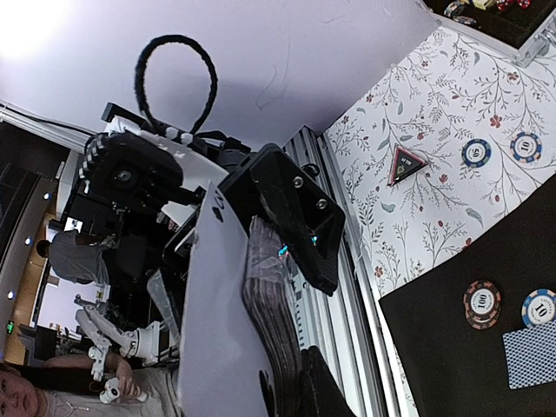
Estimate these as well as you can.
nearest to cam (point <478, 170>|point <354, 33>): point <478, 170>
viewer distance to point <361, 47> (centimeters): 50.0
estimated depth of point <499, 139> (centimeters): 28.3
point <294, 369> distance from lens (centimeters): 7.6
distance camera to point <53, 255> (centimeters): 212.3
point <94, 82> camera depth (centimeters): 48.5
